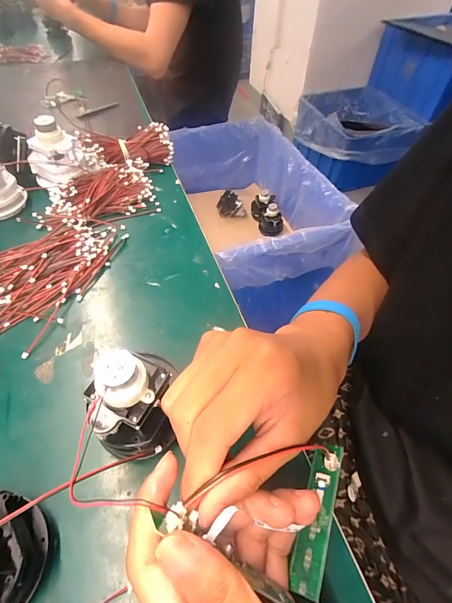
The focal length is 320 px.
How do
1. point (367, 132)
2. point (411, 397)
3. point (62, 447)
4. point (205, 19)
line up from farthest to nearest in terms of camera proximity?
point (367, 132), point (205, 19), point (411, 397), point (62, 447)

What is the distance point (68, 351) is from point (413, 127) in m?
1.933

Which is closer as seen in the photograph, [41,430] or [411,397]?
[41,430]

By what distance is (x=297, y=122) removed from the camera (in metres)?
2.083

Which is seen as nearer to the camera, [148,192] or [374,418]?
[374,418]

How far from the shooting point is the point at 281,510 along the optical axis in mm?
147

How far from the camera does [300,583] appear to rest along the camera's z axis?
0.563 feet

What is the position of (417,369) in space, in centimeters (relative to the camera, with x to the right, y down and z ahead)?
(16.9, 6.1, 29.6)

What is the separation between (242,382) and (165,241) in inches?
10.76

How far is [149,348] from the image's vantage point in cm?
29.2

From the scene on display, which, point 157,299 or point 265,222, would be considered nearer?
point 157,299

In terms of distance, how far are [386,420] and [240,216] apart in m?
0.800

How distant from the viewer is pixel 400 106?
5.545ft

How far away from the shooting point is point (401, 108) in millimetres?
1696

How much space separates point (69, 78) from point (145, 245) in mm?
651

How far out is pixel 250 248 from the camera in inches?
24.55

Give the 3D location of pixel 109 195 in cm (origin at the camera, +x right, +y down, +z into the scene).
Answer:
(-15.3, -13.8, 41.4)

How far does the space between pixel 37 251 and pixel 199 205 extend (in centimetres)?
79.5

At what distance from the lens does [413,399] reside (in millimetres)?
306

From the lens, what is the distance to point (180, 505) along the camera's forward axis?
14.5cm

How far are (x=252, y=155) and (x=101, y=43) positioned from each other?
50.6 cm

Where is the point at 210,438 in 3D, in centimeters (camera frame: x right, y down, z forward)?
(-0.7, 6.4, 14.7)

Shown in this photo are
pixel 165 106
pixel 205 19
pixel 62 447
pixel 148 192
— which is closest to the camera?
pixel 62 447
